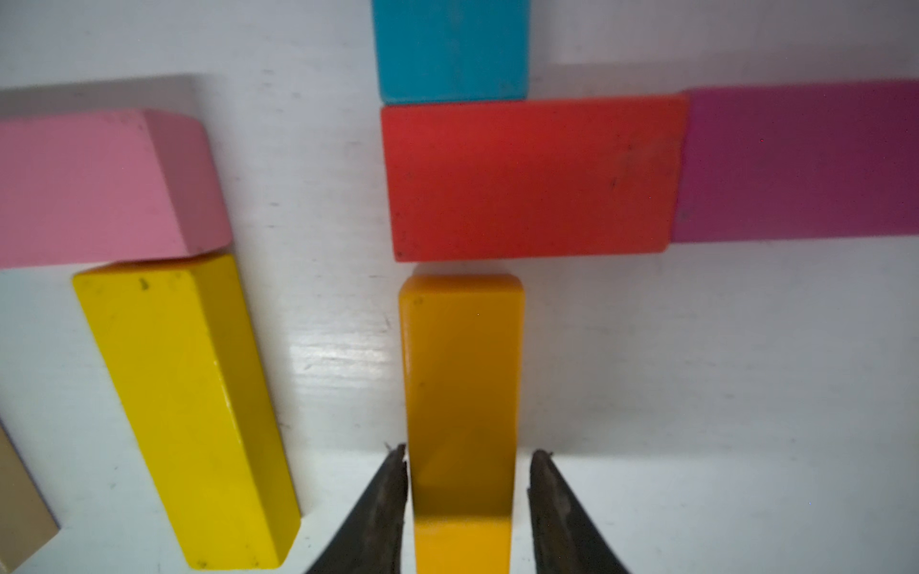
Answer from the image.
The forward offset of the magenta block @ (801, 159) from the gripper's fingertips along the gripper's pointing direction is 6 millimeters.
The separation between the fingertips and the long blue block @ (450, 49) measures 98 millimeters.
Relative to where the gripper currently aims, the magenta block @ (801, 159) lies 68 millimeters to the right and 80 millimeters up.
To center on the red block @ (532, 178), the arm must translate right.
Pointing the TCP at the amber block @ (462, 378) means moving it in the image up.
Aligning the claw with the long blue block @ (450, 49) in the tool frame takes 2 millimeters to the left and 98 millimeters up.
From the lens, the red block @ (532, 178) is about 65 millimeters away.
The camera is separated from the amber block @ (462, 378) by 78 millimeters.
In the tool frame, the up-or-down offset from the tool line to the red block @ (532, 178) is 77 millimeters up.
